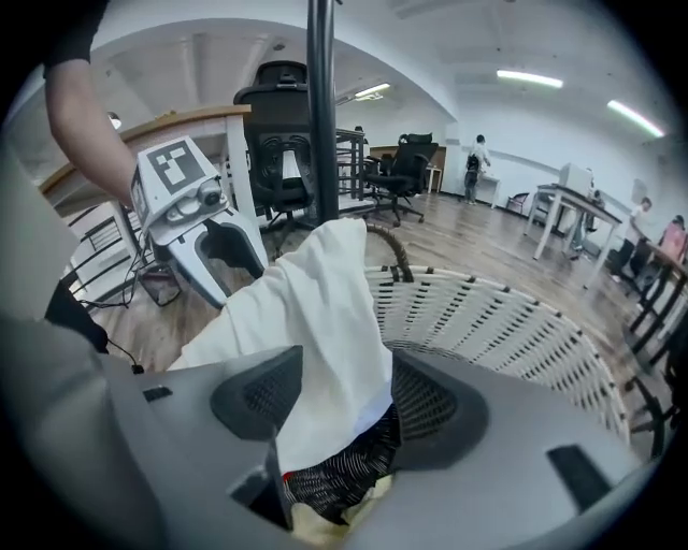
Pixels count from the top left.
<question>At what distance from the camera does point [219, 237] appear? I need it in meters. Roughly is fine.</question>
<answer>Approximately 0.18 meters.</answer>
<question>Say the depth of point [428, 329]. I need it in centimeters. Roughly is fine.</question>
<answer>Approximately 21 centimeters.</answer>
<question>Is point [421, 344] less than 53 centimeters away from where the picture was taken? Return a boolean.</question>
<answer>True</answer>
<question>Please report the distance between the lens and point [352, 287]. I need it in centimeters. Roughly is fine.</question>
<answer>Approximately 12 centimeters.</answer>
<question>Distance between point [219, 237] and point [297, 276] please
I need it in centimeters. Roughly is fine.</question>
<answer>Approximately 14 centimeters.</answer>
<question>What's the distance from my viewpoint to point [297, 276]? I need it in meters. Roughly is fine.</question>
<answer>Approximately 0.13 meters.</answer>
